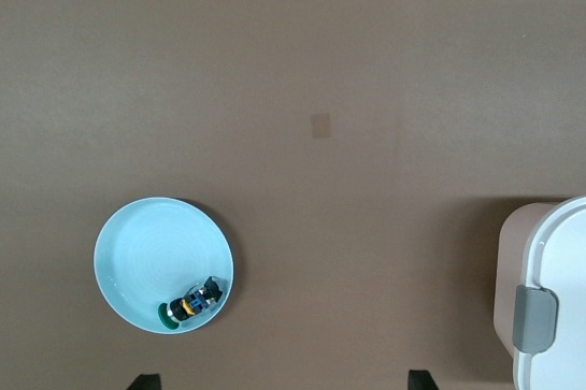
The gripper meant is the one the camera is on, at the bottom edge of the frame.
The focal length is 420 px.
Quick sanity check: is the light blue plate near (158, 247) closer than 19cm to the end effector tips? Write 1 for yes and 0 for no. 0
